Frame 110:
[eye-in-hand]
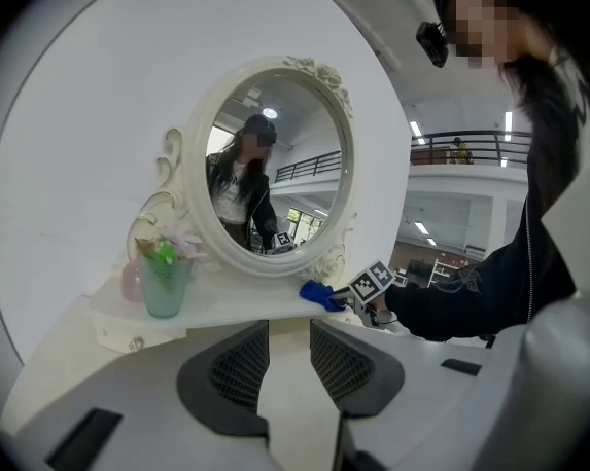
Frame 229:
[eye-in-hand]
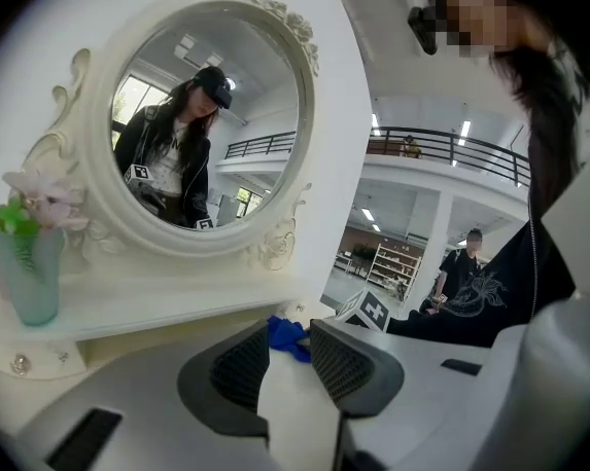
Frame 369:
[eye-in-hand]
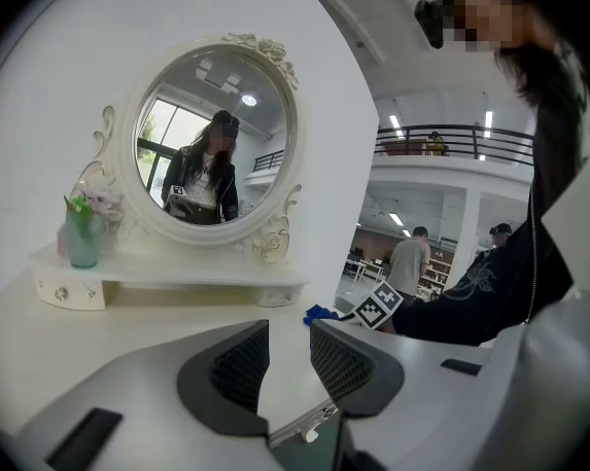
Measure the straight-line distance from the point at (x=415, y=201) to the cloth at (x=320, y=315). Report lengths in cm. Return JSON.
{"estimate_cm": 398.8}
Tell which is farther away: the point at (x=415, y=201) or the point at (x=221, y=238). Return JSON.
{"estimate": "point at (x=415, y=201)"}
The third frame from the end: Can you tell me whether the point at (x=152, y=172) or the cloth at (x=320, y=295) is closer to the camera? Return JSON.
{"estimate": "point at (x=152, y=172)"}
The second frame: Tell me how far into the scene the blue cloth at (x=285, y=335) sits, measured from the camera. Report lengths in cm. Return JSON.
{"estimate_cm": 30.5}
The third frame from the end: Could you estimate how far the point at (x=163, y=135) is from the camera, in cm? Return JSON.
{"estimate_cm": 22.1}
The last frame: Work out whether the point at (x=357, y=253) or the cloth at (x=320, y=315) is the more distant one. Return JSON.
{"estimate": "point at (x=357, y=253)"}
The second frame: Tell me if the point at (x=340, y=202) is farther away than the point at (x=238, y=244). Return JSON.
{"estimate": true}
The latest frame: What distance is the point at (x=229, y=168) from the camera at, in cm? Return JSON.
{"estimate_cm": 42.3}
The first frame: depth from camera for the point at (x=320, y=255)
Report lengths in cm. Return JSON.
{"estimate_cm": 50.3}
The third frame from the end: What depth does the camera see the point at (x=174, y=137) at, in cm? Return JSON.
{"estimate_cm": 23.1}
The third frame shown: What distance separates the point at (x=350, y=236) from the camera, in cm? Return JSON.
{"estimate_cm": 95.2}
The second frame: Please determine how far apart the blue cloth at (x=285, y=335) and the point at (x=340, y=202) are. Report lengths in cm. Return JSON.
{"estimate_cm": 68.7}
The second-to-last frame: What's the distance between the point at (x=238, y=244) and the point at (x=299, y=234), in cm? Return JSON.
{"estimate_cm": 25.0}
